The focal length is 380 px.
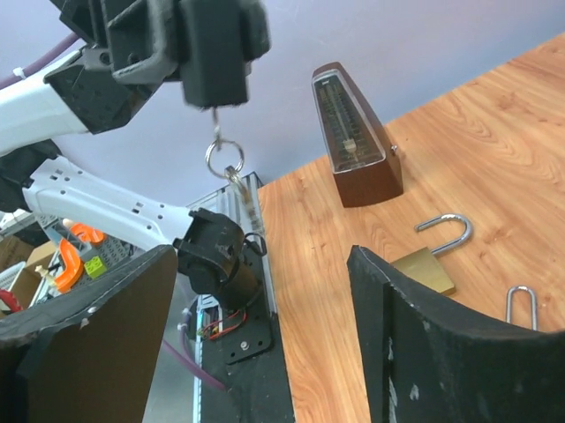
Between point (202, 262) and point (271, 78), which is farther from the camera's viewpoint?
point (271, 78)

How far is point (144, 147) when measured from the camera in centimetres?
71.8

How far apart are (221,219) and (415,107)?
18.86 inches

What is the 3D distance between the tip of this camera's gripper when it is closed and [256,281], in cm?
39.5

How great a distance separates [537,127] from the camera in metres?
0.53

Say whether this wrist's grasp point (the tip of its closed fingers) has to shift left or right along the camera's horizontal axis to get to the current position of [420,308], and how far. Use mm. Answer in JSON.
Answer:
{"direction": "right", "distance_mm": 40}

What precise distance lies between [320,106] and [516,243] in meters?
0.28

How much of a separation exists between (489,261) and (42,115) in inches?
18.71

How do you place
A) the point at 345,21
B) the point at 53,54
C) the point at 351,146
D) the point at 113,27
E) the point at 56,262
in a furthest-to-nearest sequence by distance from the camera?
the point at 56,262 > the point at 345,21 > the point at 351,146 > the point at 53,54 > the point at 113,27

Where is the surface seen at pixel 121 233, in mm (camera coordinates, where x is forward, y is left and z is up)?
(453, 195, -27)

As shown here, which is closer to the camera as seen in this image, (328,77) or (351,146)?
(328,77)

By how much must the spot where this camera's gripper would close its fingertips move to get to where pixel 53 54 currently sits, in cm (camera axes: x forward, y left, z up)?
(18.0, 19.5, 15.8)

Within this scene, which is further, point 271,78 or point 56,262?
point 56,262

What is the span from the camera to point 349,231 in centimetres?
55.3

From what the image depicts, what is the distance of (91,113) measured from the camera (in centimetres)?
30.4

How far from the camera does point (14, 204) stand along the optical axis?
0.43 m

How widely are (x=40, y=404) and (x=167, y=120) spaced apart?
26.75 inches

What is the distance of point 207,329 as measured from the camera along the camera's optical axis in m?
0.54

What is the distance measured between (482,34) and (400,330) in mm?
758

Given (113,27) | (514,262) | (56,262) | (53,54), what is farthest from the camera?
(56,262)

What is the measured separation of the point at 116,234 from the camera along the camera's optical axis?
1.494 ft

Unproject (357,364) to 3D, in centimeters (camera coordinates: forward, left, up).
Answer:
(41.2, -8.1, -16.6)

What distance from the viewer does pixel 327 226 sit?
582 millimetres

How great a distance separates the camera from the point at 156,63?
0.400 feet

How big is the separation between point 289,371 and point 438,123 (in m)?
0.46

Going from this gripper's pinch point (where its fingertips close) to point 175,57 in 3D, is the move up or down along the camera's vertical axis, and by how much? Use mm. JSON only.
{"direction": "up", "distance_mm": 63}

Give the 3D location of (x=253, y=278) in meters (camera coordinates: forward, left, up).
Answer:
(0.527, 0.040, -0.094)
